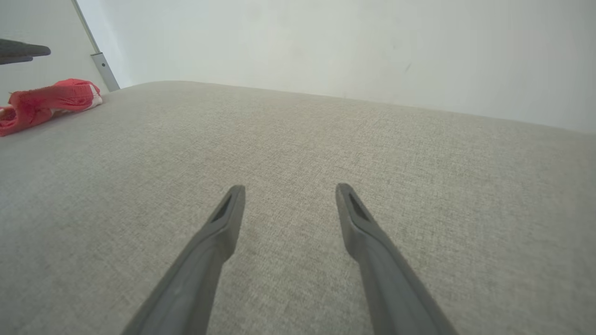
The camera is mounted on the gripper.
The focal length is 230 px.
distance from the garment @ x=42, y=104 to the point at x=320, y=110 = 373 millimetres.
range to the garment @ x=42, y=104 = 290 millimetres.
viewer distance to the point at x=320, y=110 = 247 millimetres.
